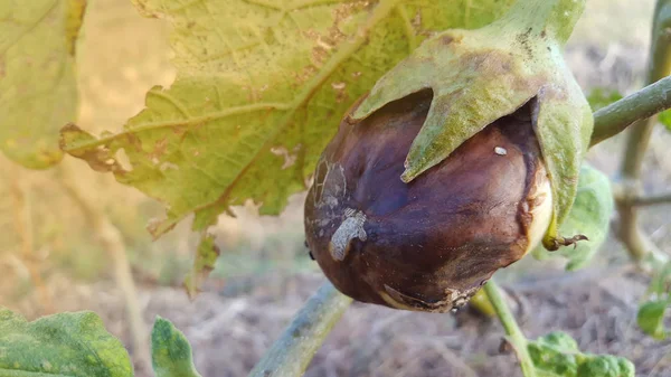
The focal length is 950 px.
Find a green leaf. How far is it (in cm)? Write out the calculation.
Pixel: (585, 219)
Opposite edges: (567, 269), (602, 172)
Size in the image = √((602 - 567)² + (269 - 172)²) = 103 px
True size ≈ 3.9 cm
Distance from the camera = focal length × true size / size in the image = 950 × 3.9 / 103 = 36.0 cm
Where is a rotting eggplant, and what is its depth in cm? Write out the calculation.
Pixel: (424, 210)
Opposite edges: (305, 231), (549, 184)
Size in the image = √((549 - 305)² + (231 - 184)²) = 248 px
True size ≈ 7.3 cm
Distance from the camera = focal length × true size / size in the image = 950 × 7.3 / 248 = 28.0 cm
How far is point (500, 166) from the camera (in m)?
0.274
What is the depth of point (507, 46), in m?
0.290
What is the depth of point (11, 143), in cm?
37.9
